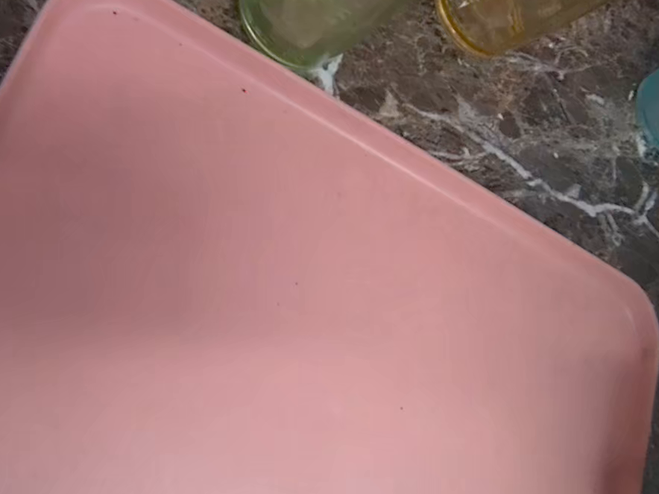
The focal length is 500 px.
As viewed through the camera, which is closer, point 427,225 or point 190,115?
point 190,115

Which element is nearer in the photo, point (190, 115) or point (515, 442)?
point (190, 115)

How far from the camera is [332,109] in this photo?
0.892 ft

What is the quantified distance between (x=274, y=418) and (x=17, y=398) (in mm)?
111

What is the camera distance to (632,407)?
336mm

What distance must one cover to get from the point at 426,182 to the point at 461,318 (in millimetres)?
73

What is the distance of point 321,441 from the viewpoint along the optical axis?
241 millimetres

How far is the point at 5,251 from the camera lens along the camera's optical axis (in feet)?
0.633

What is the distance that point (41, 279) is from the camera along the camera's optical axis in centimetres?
19.7

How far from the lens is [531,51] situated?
355mm

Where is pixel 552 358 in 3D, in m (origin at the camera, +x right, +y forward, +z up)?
(0.127, 0.314, -0.061)

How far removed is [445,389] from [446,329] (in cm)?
3.0

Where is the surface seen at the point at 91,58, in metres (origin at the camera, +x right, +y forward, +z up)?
(-0.112, 0.223, 0.082)

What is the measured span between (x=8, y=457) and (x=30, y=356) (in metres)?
0.037

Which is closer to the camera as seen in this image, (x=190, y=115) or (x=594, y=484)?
(x=190, y=115)

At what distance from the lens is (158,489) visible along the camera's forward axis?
20.4 cm

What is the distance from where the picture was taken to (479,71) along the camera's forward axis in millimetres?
331
